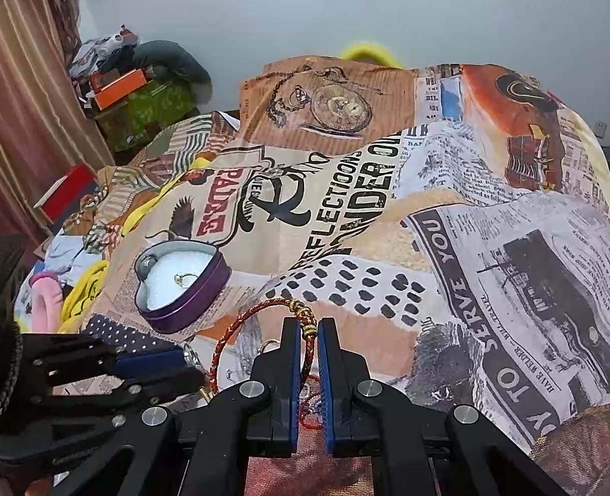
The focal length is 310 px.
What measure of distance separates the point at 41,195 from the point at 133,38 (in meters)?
1.028

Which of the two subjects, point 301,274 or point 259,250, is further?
point 259,250

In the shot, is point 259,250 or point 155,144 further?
point 155,144

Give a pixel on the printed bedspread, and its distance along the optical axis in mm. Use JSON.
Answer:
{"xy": [489, 231], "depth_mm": 255}

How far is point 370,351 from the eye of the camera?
18.7 centimetres

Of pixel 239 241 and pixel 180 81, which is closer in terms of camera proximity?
pixel 239 241

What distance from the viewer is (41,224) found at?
1283mm

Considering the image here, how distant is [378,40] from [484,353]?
141.8 centimetres

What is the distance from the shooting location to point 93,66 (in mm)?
1270

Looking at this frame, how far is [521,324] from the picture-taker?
188 millimetres

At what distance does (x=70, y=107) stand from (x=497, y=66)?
2032 millimetres

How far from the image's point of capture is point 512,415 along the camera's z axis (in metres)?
0.133

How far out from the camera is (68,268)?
0.664 meters

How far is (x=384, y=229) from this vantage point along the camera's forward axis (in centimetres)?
25.8

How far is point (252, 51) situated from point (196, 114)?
0.605 m

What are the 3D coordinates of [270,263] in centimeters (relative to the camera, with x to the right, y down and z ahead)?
(-3.5, 1.5, 31.4)

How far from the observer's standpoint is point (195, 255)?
0.318m

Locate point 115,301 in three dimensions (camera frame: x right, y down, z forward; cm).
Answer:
(-22.7, 6.3, 31.9)
